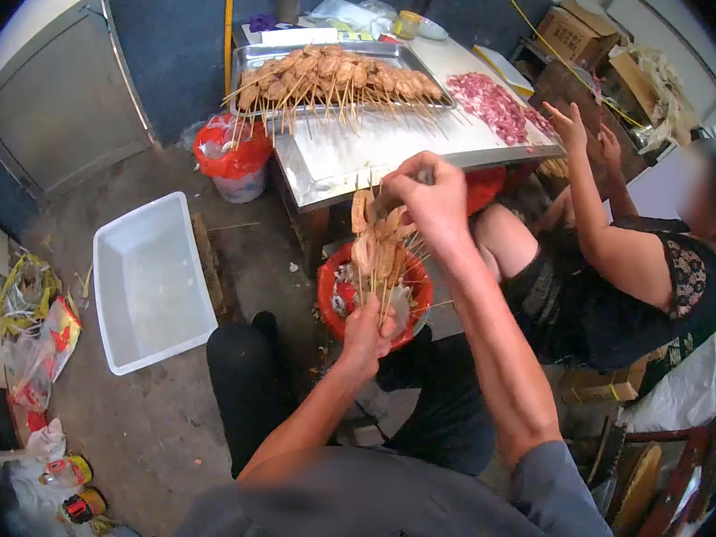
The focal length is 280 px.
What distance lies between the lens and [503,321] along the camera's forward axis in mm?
251

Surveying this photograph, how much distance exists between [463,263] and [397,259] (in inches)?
7.16

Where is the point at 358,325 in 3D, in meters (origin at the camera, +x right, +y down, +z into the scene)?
(0.001, 0.082, 0.399)

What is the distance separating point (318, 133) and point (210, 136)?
0.514 metres

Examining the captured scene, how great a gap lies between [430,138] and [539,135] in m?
0.440

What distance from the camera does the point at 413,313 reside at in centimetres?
64.7

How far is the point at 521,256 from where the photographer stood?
0.612m

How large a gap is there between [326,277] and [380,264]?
215 mm

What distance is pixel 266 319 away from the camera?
79.3 centimetres

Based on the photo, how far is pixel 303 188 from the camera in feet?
1.386

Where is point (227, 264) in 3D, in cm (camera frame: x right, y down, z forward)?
(-44.1, -1.5, 87.8)

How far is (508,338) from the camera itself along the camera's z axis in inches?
9.77

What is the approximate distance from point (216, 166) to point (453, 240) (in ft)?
2.269

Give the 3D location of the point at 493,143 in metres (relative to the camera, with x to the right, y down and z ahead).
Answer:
(0.316, -0.293, 0.556)

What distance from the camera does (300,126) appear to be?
46.5 centimetres

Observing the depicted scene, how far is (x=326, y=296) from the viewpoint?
24.57 inches

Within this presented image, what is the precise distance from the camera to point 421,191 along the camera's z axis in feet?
0.873
